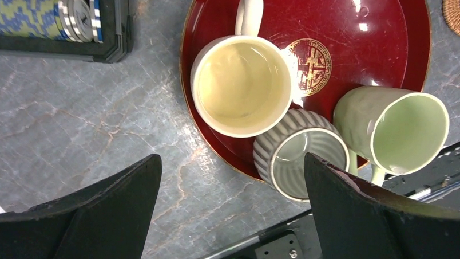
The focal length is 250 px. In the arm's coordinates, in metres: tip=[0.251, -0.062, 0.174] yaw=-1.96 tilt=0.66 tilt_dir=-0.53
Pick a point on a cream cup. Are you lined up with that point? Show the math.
Cream cup: at (242, 86)
Where the gripper would land if lowered straight down: (222, 125)
Gap right in the image ≈ 0.031 m
Gap up in the image ≈ 0.031 m
Image right, in the arm's axes = (cos(yaw), sin(yaw)) = (cos(-1.96), sin(-1.96)) = (-0.379, -0.925)
Image up, in the arm's axes = (-sin(yaw), cos(yaw)) = (0.925, -0.379)
Move = gap right * image right + gap up * image up = 0.031 * (-0.379, -0.925) + 0.031 * (0.925, -0.379) = (0.017, -0.040) m
Goal = tip + move = (0.251, -0.062) + (0.017, -0.040) = (0.268, -0.102) m
Length of the move = sqrt(0.017^2 + (-0.040)^2) = 0.043 m
Lined up (within 0.02 m)? 0.043 >= 0.02, so no
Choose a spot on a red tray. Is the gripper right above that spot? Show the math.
Red tray: at (355, 40)
Where the gripper would land if lowered straight down: (222, 125)
Gap right in the image ≈ 0.172 m
Gap up in the image ≈ 0.086 m
Image right, in the arm's axes = (cos(yaw), sin(yaw)) = (cos(-1.96), sin(-1.96)) = (-0.379, -0.925)
Image up, in the arm's axes = (-sin(yaw), cos(yaw)) = (0.925, -0.379)
Move = gap right * image right + gap up * image up = 0.172 * (-0.379, -0.925) + 0.086 * (0.925, -0.379) = (0.014, -0.192) m
Goal = tip + move = (0.251, -0.062) + (0.014, -0.192) = (0.265, -0.254) m
Length of the move = sqrt(0.014^2 + (-0.192)^2) = 0.193 m
Lined up (within 0.02 m)? 0.193 >= 0.02, so no
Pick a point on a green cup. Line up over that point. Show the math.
Green cup: at (408, 132)
Where the gripper would land if lowered straight down: (222, 125)
Gap right in the image ≈ 0.218 m
Gap up in the image ≈ -0.020 m
Image right, in the arm's axes = (cos(yaw), sin(yaw)) = (cos(-1.96), sin(-1.96)) = (-0.379, -0.925)
Image up, in the arm's axes = (-sin(yaw), cos(yaw)) = (0.925, -0.379)
Move = gap right * image right + gap up * image up = 0.218 * (-0.379, -0.925) + (-0.020) * (0.925, -0.379) = (-0.101, -0.194) m
Goal = tip + move = (0.251, -0.062) + (-0.101, -0.194) = (0.150, -0.256) m
Length of the move = sqrt((-0.101)^2 + (-0.194)^2) = 0.219 m
Already lined up (within 0.02 m)? 0.219 >= 0.02, so no
